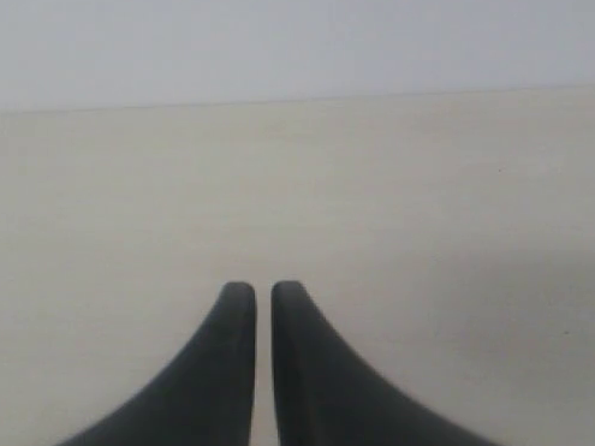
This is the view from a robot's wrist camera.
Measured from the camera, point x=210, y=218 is 0.496 metres away.
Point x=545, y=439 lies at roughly 0.316 metres from the camera.
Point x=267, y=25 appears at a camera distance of 0.638 metres.
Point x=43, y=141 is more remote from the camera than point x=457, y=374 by 0.295 metres.
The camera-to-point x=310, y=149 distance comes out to 0.588 metres.
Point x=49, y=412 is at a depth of 0.341 metres.
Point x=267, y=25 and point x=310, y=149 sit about 0.159 metres from each other.
